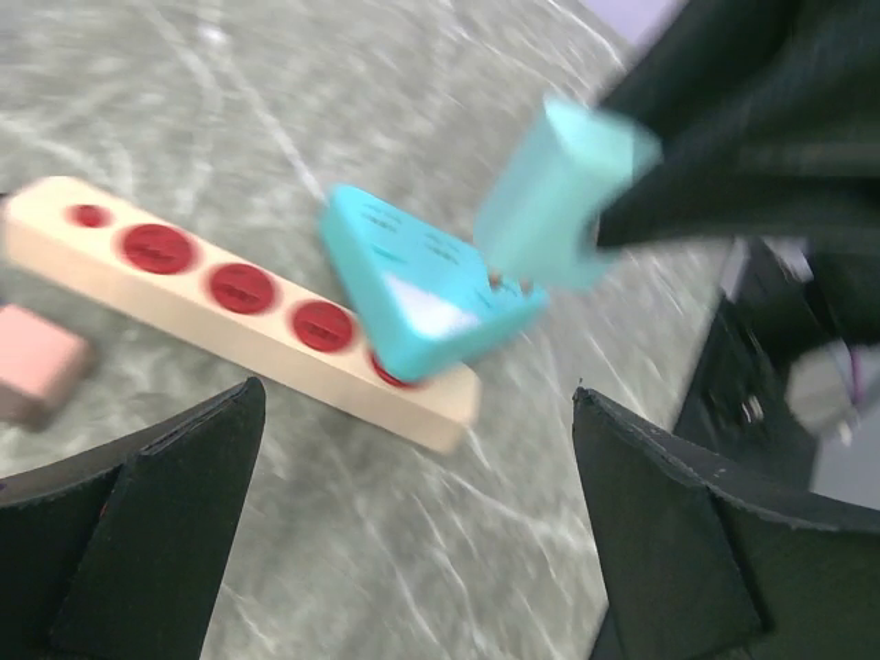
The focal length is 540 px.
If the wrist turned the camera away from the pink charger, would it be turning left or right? Right
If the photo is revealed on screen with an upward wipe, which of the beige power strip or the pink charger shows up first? The pink charger
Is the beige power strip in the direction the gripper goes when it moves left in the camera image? Yes
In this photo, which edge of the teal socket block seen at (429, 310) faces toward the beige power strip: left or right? Left
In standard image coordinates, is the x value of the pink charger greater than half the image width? No
